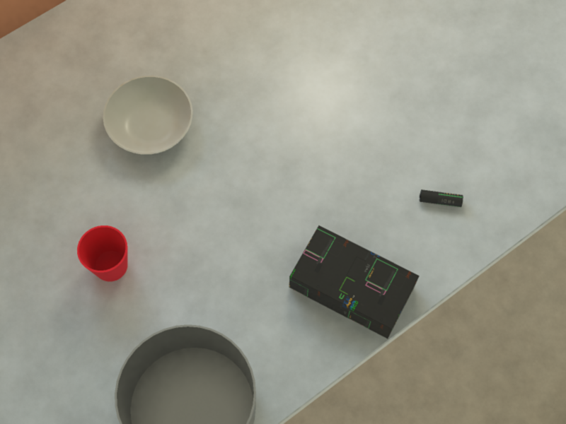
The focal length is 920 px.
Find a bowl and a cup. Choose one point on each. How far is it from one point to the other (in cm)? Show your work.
Bowl: pixel (148, 114), depth ≈ 159.5 cm
Cup: pixel (104, 252), depth ≈ 149.6 cm
Difference in the image plane ≈ 24.3 cm
Depth difference = 159.5 − 149.6 = 9.9 cm
Straight-line distance = √(difference in the image plane² + depth difference²) = √(24.3² + 9.9²) = 26.2 cm
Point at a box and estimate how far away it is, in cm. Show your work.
Pixel: (353, 281)
Edges: (301, 255), (403, 307)
Size in pixels = √((403 − 301)² + (307 − 255)²) = 114 px
True size ≈ 17.7 cm
Depth = focal length × true size / size in pixels = 920 × 17.7 / 114 = 142.8 cm
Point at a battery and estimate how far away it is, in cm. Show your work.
Pixel: (441, 198)
Edges: (420, 195), (462, 201)
Size in pixels = √((462 − 420)² + (201 − 195)²) = 42 px
True size ≈ 7.0 cm
Depth = focal length × true size / size in pixels = 920 × 7.0 / 42 = 153.3 cm
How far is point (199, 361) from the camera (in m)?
1.43
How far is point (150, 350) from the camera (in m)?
1.37
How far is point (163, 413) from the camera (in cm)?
139.5
